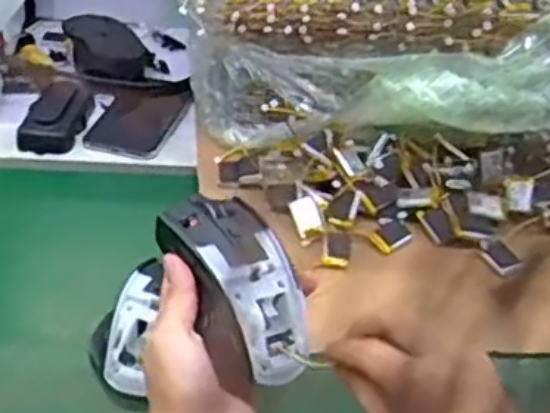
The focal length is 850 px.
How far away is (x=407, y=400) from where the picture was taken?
44.2 cm

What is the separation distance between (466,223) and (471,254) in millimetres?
27

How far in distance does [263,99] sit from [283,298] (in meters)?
0.310

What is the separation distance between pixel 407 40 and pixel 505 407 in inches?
14.45

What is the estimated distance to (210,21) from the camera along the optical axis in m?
0.703

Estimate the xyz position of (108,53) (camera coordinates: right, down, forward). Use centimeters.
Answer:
(-17.7, -16.3, 89.0)

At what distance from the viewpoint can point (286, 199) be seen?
2.299 feet

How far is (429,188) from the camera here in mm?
711

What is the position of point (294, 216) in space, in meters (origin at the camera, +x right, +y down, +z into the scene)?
(0.015, 0.007, 0.694)

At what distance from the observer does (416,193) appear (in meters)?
0.709

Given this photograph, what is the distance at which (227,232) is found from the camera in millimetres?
472

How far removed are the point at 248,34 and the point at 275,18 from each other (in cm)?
2.5

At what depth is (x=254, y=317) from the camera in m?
0.454

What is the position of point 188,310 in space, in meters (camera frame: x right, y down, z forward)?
(-0.046, 0.055, 0.450)

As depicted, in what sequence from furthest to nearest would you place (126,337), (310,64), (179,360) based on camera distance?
1. (310,64)
2. (126,337)
3. (179,360)

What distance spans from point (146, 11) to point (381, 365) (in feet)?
2.104

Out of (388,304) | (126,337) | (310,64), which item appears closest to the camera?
(126,337)

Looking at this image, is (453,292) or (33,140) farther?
(33,140)

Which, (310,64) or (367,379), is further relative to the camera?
(310,64)

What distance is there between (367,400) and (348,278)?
0.670ft

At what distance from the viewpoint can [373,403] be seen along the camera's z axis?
45.8 centimetres

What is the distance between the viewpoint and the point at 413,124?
28.19 inches
